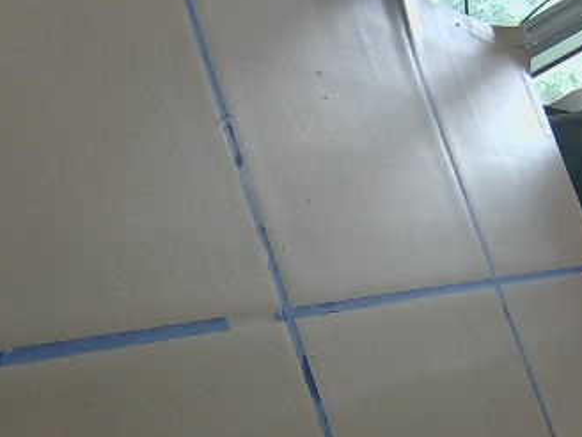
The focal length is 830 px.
the spot at [219, 395] depth (from camera): 57.0cm
nearer the camera, the spot at [274, 25] or the spot at [314, 413]: the spot at [314, 413]
range to the spot at [325, 87]: 85.5cm
camera range to the spot at [339, 427]: 65.7cm
lens-to-spot at [126, 153] distance: 59.9cm
depth of the spot at [84, 127]: 57.7cm
